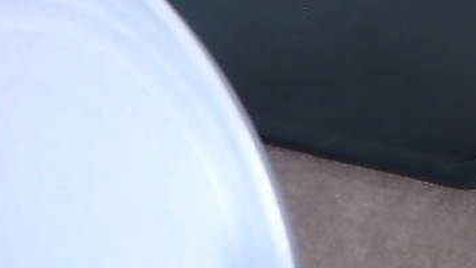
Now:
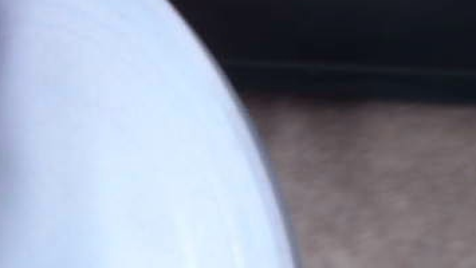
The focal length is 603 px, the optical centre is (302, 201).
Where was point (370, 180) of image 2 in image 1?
hidden
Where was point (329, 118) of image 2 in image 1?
hidden
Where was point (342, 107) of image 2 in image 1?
hidden
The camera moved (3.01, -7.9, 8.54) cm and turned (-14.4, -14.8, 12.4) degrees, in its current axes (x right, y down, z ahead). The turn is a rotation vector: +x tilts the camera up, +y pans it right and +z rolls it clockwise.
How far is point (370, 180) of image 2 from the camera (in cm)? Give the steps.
In image 1: hidden, so can't triangulate
Depth by eye ≈ 22.9 cm
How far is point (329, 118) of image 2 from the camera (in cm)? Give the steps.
In image 1: hidden, so can't triangulate
Depth by eye ≈ 23.7 cm
